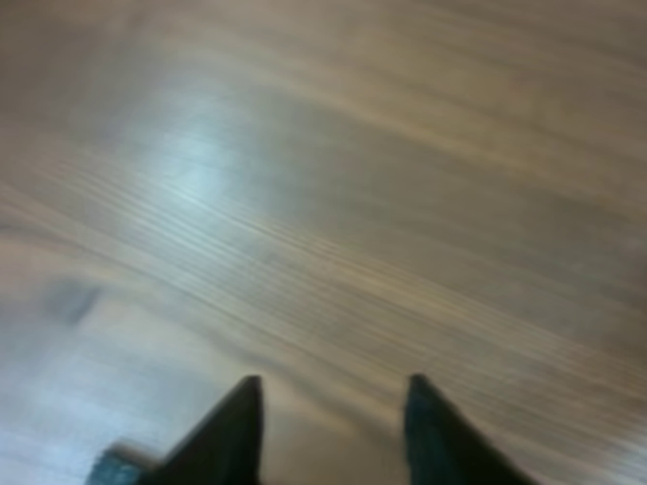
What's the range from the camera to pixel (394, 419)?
~14.8 inches

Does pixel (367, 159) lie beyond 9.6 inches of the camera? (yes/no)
yes

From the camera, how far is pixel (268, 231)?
~16.0 inches

